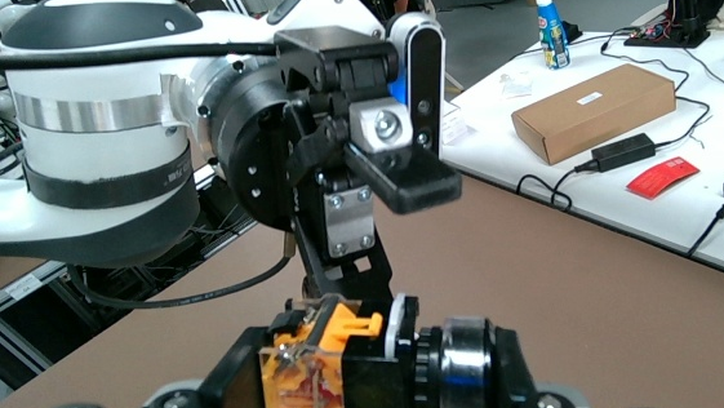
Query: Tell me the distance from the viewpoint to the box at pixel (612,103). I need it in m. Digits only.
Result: 1.033
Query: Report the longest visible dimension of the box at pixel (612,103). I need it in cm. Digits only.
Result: 31.9
